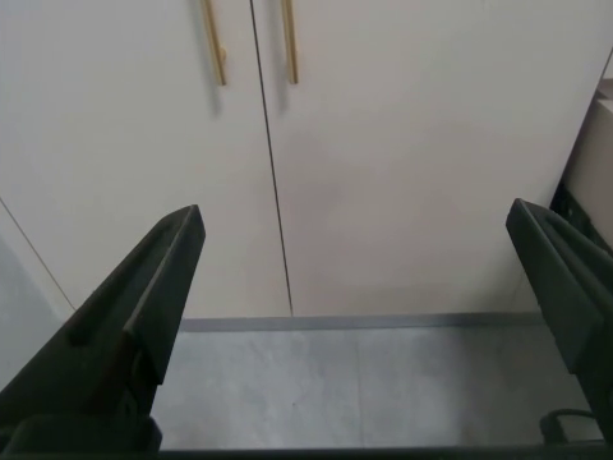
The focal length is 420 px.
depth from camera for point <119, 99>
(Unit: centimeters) I'd estimate 52.0 cm.
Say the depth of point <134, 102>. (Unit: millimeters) The depth is 523 mm.
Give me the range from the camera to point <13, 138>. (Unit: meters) It's roughly 0.557 m from the lens.
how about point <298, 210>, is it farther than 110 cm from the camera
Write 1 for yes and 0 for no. 0
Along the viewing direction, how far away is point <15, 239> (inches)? I'd say 26.4 in.
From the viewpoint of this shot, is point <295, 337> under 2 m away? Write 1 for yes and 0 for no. 1
